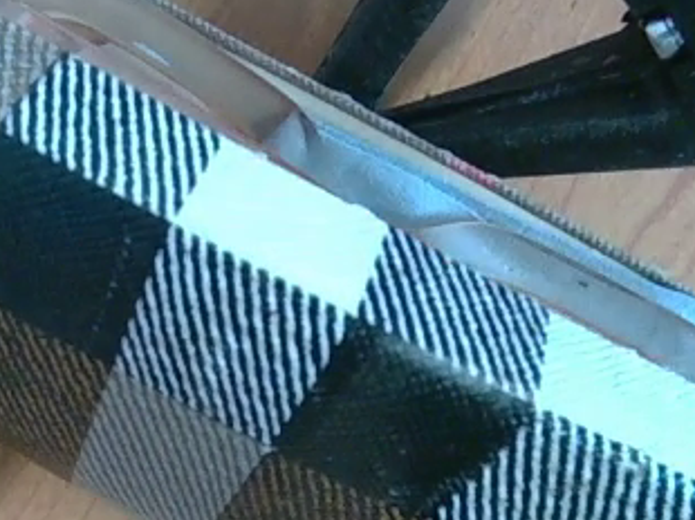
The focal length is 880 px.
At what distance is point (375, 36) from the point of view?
5.65 inches

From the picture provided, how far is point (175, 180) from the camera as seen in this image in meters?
0.074

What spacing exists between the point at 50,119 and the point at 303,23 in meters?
0.115

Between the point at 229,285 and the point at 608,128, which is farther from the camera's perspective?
the point at 608,128

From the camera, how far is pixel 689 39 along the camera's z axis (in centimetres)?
12.6

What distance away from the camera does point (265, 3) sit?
0.176 metres

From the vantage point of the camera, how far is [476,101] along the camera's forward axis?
15.5 centimetres

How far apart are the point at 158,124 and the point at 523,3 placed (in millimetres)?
151

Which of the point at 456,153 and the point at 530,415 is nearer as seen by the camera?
the point at 530,415

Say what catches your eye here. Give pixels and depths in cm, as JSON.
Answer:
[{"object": "case", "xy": [234, 364], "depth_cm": 8.0}]

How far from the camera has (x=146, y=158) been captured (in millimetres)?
73

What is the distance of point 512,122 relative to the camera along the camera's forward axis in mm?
149

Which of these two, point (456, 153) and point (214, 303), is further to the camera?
point (456, 153)

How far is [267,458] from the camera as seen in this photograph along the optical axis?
0.085m

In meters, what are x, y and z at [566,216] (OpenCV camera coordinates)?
(0.046, -0.009, 0.201)

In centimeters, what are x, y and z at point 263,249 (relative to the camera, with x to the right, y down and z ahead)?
(-0.8, -0.1, 7.8)

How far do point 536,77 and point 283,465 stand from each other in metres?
0.093
